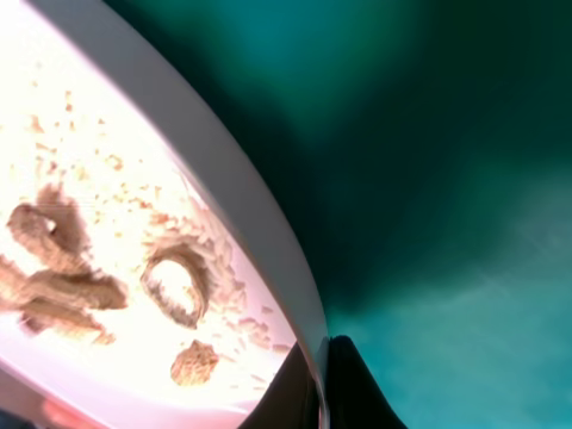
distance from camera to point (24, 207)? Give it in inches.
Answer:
roughly 4.8 in
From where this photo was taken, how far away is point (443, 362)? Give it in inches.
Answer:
roughly 3.9 in
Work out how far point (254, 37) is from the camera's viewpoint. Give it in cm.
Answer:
roughly 6.9 cm
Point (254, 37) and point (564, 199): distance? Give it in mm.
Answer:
roughly 61 mm
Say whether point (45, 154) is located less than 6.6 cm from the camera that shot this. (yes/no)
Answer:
no
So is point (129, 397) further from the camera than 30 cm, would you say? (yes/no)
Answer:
no
